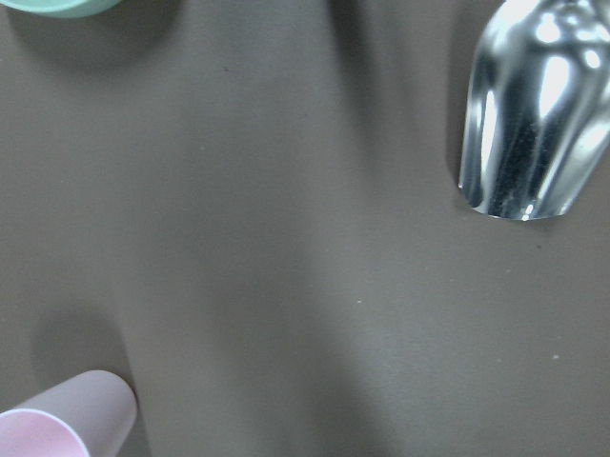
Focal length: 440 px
<question>What's the depth to point (187, 428)? Report lengths in inches. Round it.</question>
<answer>13</answer>
<question>Checking: how far is point (248, 166) from my camera right now? Report lengths in inches. Round it.</question>
<answer>12</answer>
<question>At what distance from the camera does point (472, 244) appear? Report lengths in inches. Round it.</question>
<answer>12</answer>
<question>Tell me how far it is between point (94, 338) and point (248, 166). Report lengths in inches. Round it.</question>
<answer>7</answer>
<question>distance point (244, 151) and point (472, 244)
Report lengths in inches. Round it.</question>
<answer>7</answer>
<question>If I'm looking through this camera, how far away is point (94, 338)? Report lengths in inches. Round it.</question>
<answer>13</answer>
<question>How far does point (245, 310) lie from the point of view of this shot? Report lengths in inches. Round it.</question>
<answer>13</answer>
